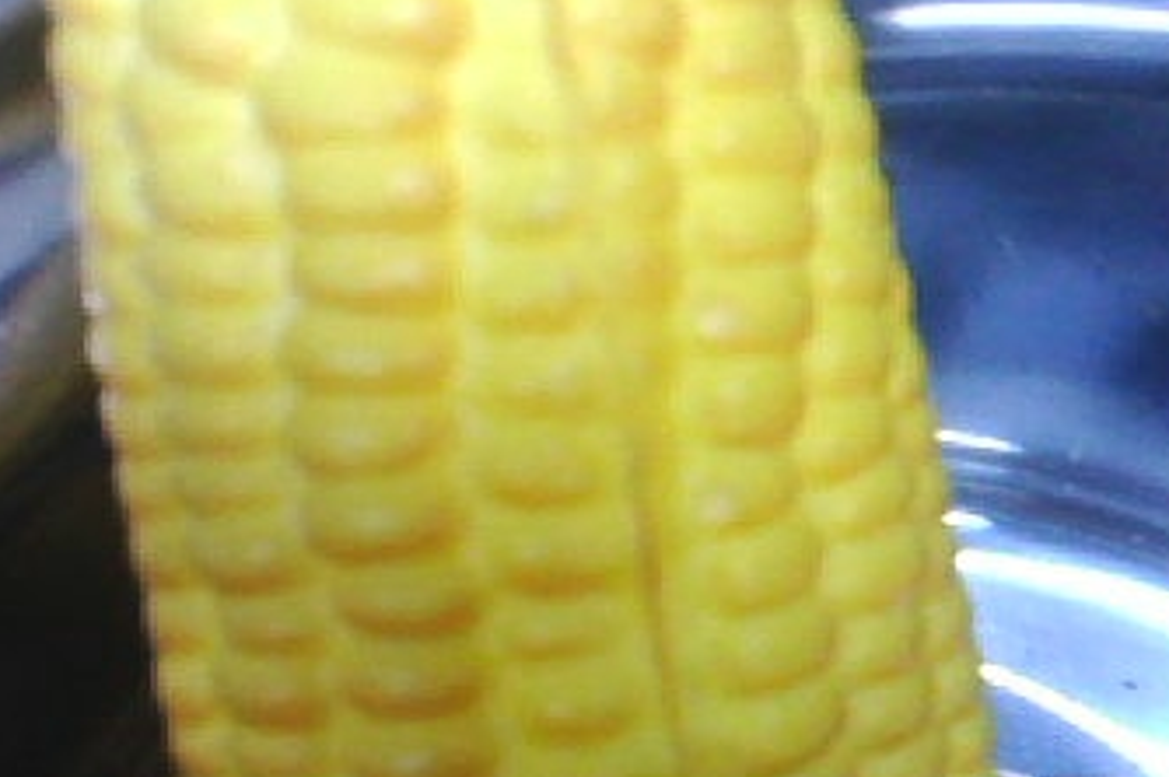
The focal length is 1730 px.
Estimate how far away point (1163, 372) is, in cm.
15.3
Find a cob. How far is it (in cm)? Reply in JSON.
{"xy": [509, 358], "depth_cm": 7.7}
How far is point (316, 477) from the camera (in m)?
0.076
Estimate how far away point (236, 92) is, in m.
0.074
